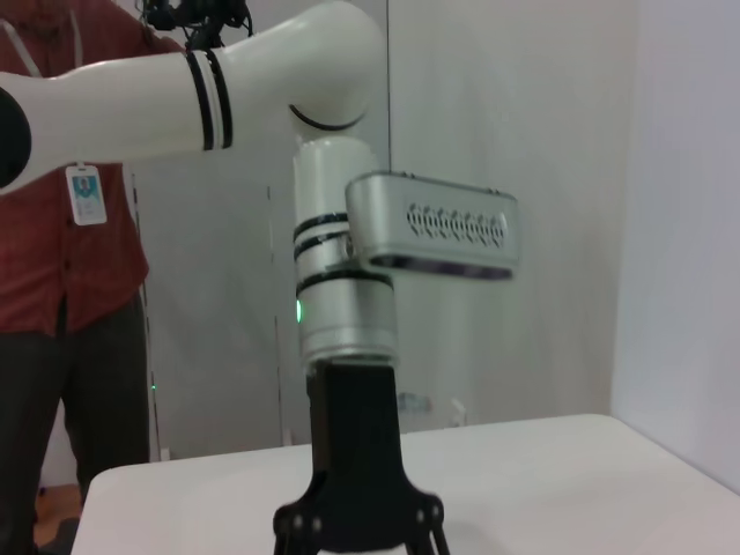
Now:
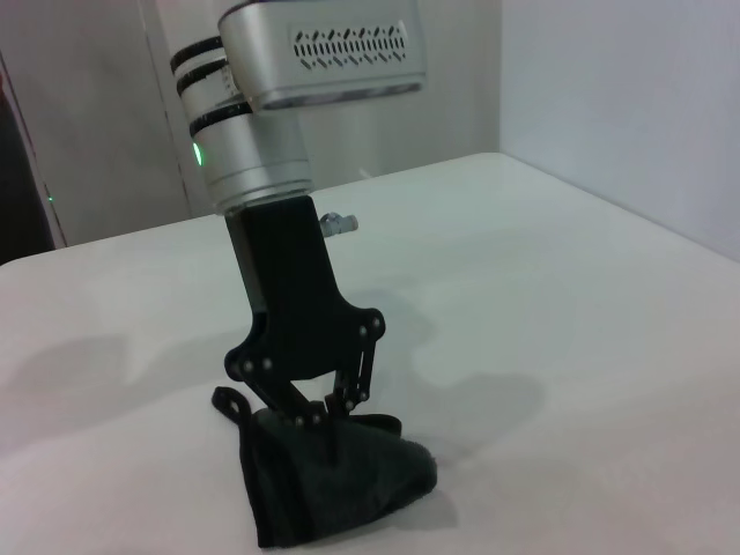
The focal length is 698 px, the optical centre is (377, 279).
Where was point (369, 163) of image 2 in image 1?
[463, 394]
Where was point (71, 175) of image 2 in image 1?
[177, 369]
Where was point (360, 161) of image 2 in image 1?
[454, 390]
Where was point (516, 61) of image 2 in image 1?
[631, 328]
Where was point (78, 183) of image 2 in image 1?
[181, 377]
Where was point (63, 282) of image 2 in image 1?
[155, 499]
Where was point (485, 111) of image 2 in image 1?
[590, 363]
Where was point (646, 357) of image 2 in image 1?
out of view
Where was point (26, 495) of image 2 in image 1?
out of view
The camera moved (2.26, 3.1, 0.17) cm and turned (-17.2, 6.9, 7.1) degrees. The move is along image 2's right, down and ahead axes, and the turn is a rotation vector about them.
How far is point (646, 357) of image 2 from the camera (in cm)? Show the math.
Match in image 1: out of view, so can't triangulate
Depth by eye ≈ 48.9 cm
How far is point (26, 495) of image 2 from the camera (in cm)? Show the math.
Match in image 1: out of view, so can't triangulate
Depth by eye ≈ 41.5 cm
